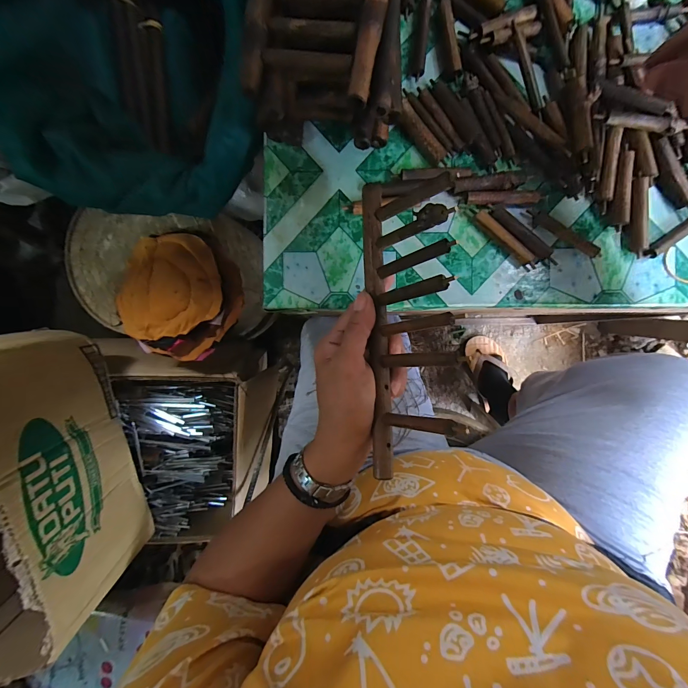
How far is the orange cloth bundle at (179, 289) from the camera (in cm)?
47.8
